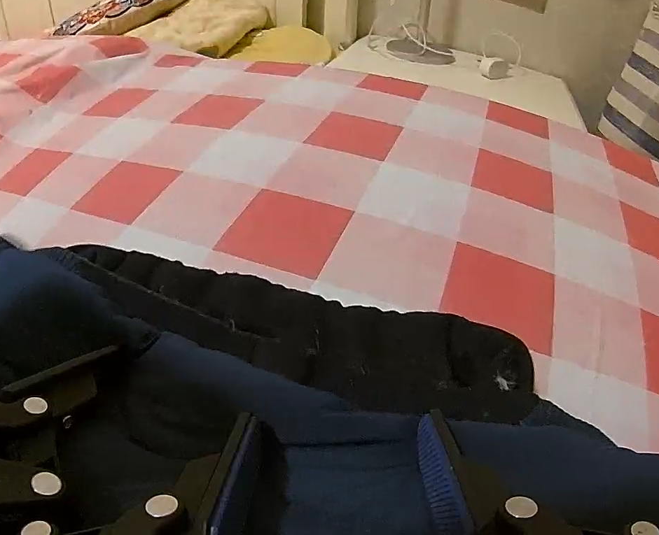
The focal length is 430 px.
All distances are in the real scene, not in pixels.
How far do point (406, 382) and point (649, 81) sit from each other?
0.783 metres

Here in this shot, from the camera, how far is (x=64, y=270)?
0.489 ft

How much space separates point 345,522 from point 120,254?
15.8 cm

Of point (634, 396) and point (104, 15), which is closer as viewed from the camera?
point (634, 396)

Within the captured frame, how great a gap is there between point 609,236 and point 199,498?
27.2cm

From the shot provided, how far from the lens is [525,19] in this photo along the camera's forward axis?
0.823 m

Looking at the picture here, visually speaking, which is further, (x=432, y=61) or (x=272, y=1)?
(x=272, y=1)

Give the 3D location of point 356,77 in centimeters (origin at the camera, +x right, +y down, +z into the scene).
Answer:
(2.4, -17.7, 37.3)

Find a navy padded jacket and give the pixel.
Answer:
(612,522)

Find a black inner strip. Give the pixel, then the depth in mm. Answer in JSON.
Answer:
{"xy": [368, 347], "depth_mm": 152}

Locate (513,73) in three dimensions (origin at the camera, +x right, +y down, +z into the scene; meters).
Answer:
(0.407, -0.450, 0.844)

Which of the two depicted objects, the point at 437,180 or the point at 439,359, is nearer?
the point at 439,359

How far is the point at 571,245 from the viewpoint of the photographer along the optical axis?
22.8cm

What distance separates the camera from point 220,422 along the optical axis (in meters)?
0.123

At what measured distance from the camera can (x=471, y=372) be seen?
14.5 centimetres

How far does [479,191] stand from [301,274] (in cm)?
12.9

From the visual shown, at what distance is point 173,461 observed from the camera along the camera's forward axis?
113 mm

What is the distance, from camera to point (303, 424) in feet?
0.393

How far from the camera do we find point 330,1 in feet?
2.980
